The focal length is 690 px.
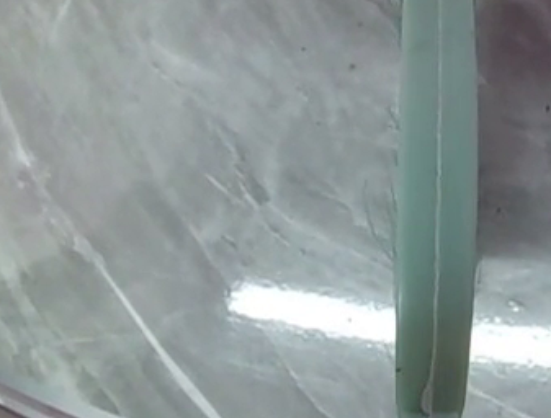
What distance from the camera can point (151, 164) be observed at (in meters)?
0.27

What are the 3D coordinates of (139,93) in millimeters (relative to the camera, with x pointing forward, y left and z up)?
(264, 54, 43)

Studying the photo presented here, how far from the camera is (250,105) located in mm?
241

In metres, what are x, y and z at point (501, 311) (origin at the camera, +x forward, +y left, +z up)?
(0.215, -0.072, -0.034)

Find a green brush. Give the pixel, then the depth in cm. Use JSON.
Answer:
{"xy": [435, 141], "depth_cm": 7.6}

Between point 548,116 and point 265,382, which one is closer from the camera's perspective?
point 548,116

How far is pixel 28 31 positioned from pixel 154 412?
17.8 centimetres

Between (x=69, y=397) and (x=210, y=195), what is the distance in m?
0.15

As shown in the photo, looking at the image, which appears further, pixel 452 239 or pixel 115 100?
pixel 115 100

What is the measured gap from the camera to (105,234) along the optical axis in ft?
0.95

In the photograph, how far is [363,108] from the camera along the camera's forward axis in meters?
0.22

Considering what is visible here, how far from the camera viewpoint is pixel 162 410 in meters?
0.30

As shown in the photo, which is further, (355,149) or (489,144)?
(355,149)

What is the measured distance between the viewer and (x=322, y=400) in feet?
0.84

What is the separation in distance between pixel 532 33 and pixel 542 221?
2.28 inches

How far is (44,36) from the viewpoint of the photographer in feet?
0.93

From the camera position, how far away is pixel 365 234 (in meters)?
0.23
